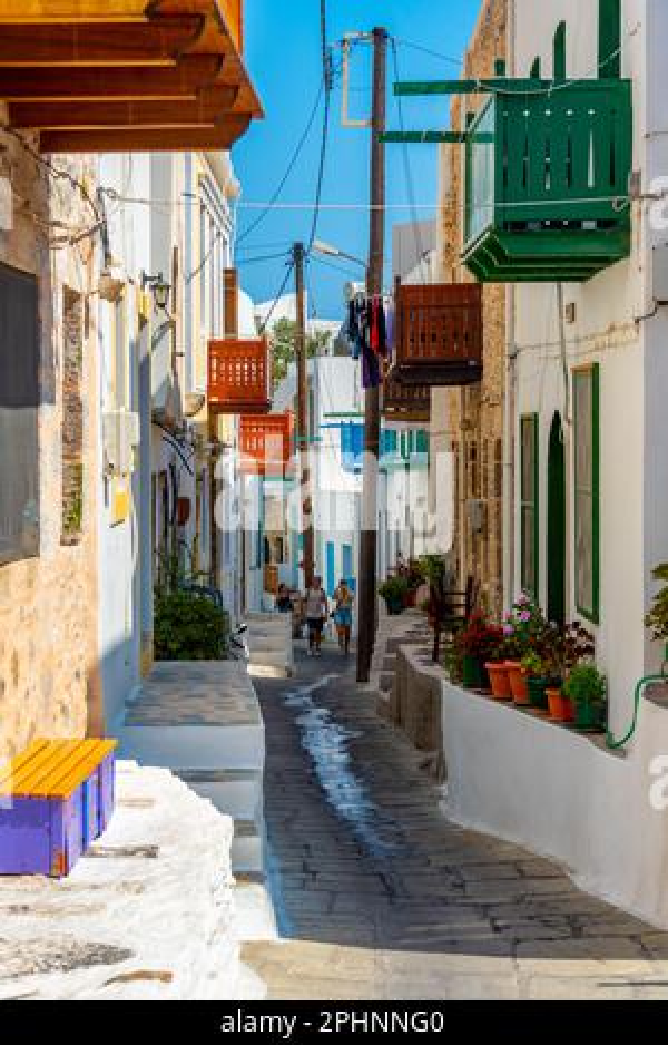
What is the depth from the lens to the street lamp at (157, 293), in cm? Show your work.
Edges: (144, 272), (167, 310)
Actual size across the view ≈ 42.1 cm
Size in pixels = √((167 − 144)² + (310 − 272)²) = 44 px
Focal length ≈ 1740 px
Depth = focal length × actual size ÷ size in pixels = 1740 × 42.1 ÷ 44 = 1664.9 cm
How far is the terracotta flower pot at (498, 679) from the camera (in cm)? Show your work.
Edges: (495, 662), (502, 700)
Actual size across the view ≈ 31.8 cm
Size in pixels = √((502 − 495)² + (700 − 662)²) = 39 px
Depth = focal length × actual size ÷ size in pixels = 1740 × 31.8 ÷ 39 = 1418.8 cm
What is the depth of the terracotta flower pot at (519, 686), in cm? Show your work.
Edges: (515, 661), (521, 706)
Actual size across the view ≈ 35.3 cm
Size in pixels = √((521 − 515)² + (706 − 661)²) = 45 px
Depth = focal length × actual size ÷ size in pixels = 1740 × 35.3 ÷ 45 = 1364.9 cm
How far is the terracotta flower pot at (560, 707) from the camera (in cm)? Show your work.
Edges: (558, 689), (558, 723)
Actual size across the view ≈ 24.4 cm
Size in pixels = 723 − 689 = 34 px
Depth = focal length × actual size ÷ size in pixels = 1740 × 24.4 ÷ 34 = 1248.7 cm
